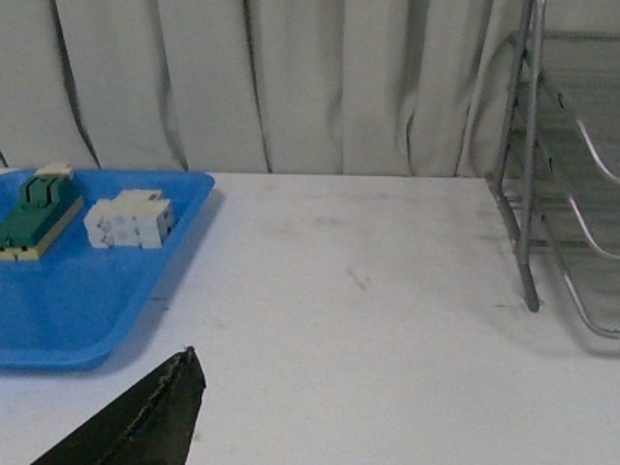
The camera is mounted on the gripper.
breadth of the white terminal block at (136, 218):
8.4 cm
